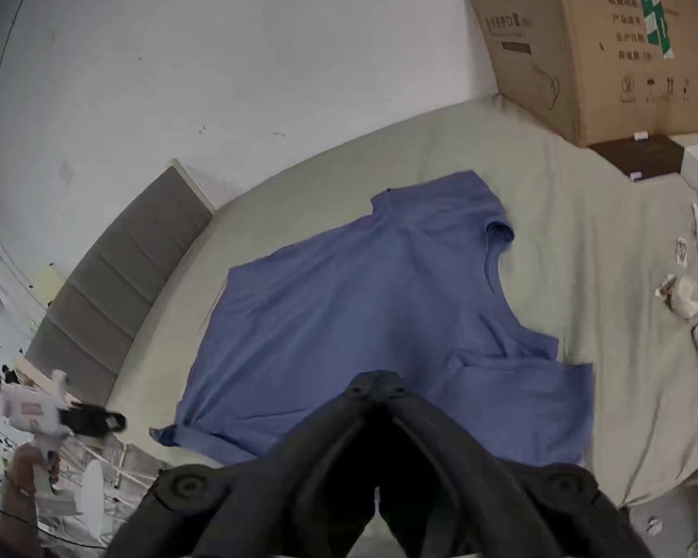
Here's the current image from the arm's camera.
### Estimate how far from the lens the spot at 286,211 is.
31.6 in

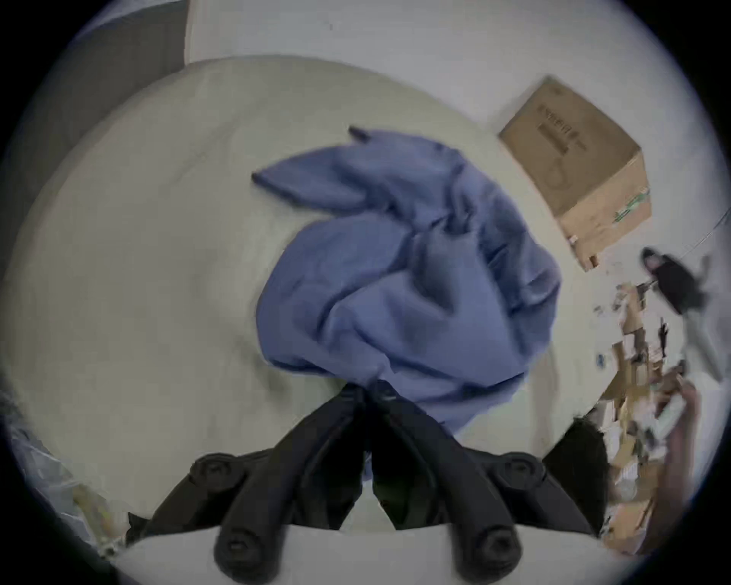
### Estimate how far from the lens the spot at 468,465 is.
1.8 in

